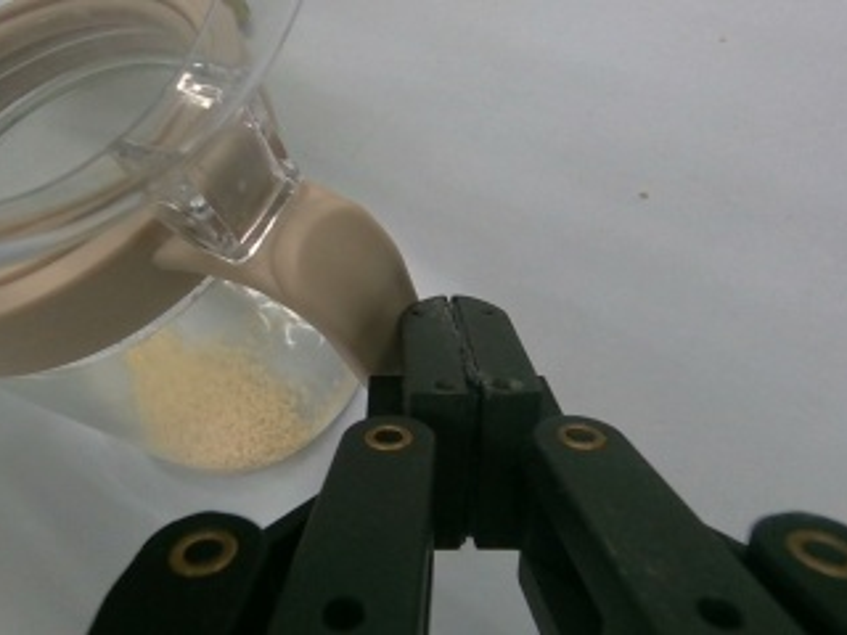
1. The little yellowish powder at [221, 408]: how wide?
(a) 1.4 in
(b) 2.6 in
(a)
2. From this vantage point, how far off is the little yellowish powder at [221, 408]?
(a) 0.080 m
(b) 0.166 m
(b)
